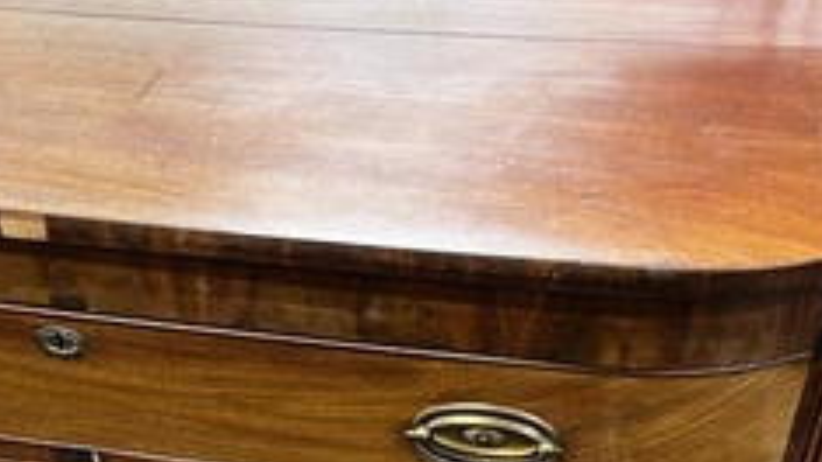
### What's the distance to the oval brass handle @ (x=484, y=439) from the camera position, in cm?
126.9

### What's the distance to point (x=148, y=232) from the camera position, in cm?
121.0

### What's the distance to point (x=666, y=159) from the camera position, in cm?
123.2

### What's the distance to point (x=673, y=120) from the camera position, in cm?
126.5

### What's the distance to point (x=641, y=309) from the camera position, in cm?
117.7

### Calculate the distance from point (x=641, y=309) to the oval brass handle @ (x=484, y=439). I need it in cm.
15.0

